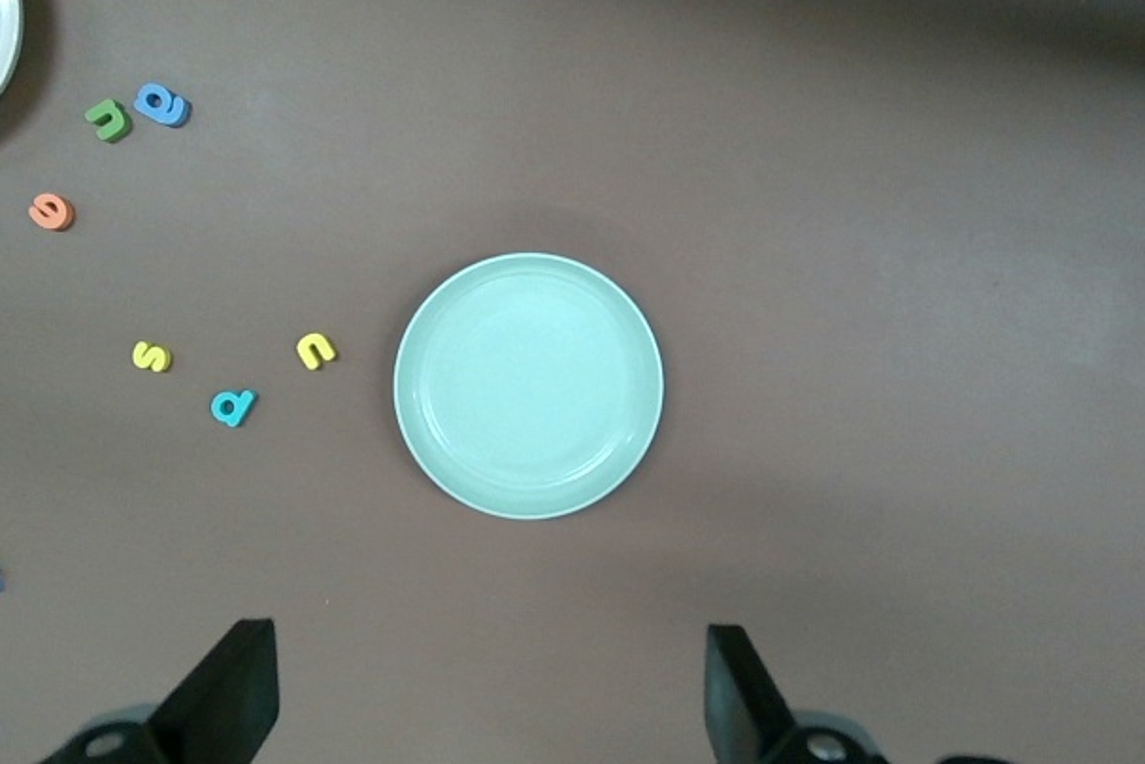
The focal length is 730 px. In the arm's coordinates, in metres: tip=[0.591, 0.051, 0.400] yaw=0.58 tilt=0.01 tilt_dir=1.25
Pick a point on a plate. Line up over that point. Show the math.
Plate: at (527, 366)
Spot straight below the gripper: (521, 396)
Error right in the picture ≈ 0.005 m
Error up in the picture ≈ 0.023 m
Picture right, in the arm's axes = (cos(yaw), sin(yaw)) = (cos(0.58), sin(0.58)) = (0.836, 0.548)
Picture up, in the arm's axes = (-sin(yaw), cos(yaw)) = (-0.548, 0.836)
Move = error right × picture right + error up × picture up = 0.005 × (0.836, 0.548) + 0.023 × (-0.548, 0.836) = (-0.008, 0.022) m
New position = tip + move = (0.591, 0.051) + (-0.008, 0.022) = (0.583, 0.073) m
Length of the move = √((-0.008)² + 0.022²) = 0.023 m
Lined up before the move (within 0.02 m)? 0.023 ≥ 0.02, so no
